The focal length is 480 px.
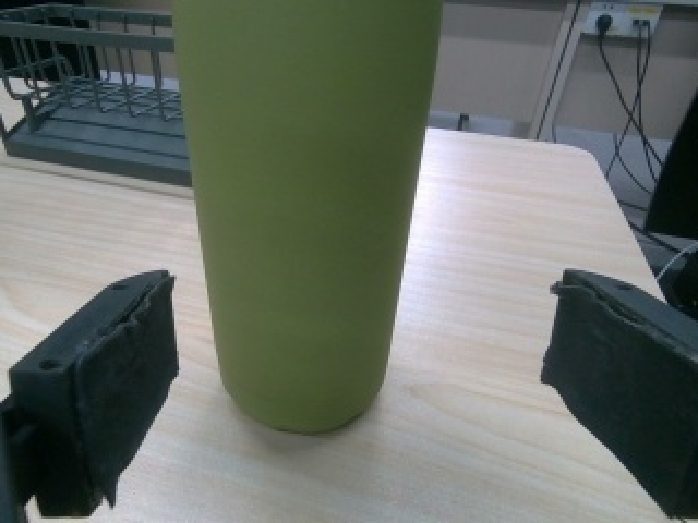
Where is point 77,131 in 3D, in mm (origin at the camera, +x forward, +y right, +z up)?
(377, -225, 107)

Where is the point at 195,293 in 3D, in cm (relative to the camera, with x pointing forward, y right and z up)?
(24.9, -8.2, -1.7)

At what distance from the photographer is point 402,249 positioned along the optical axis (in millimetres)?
154

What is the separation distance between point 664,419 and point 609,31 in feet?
5.131

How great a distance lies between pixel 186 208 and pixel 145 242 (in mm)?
48

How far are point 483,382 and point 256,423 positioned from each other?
101 millimetres

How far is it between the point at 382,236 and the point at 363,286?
17 millimetres

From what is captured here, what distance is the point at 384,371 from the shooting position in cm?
19.6

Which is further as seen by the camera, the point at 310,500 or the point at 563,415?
the point at 563,415

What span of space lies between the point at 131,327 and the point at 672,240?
1711 millimetres

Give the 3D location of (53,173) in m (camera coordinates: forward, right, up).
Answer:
(0.355, -0.232, 0.069)

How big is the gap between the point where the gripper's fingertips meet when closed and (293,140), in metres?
0.039

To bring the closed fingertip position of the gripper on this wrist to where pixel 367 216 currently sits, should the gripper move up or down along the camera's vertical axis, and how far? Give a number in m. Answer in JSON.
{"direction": "up", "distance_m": 0.019}

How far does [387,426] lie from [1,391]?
16.0 centimetres

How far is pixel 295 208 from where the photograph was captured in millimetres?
125

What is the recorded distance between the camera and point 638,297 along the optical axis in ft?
0.286

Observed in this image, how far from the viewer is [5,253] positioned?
0.870 feet

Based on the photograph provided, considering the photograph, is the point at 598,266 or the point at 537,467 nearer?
the point at 537,467

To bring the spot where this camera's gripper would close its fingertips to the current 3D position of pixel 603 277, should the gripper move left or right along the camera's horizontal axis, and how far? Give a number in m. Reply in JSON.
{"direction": "right", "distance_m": 0.047}

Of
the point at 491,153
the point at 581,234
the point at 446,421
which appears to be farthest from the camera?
the point at 491,153

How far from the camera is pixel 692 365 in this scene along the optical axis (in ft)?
0.229

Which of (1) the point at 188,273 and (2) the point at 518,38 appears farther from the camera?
(2) the point at 518,38

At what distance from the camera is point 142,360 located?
0.258 ft

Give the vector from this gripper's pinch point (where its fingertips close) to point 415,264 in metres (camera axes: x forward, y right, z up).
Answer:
(0.173, 0.038, 0.005)

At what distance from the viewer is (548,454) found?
0.614ft

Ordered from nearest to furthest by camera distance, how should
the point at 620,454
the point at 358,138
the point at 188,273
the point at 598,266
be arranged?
the point at 620,454 < the point at 358,138 < the point at 188,273 < the point at 598,266

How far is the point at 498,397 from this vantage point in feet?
0.684
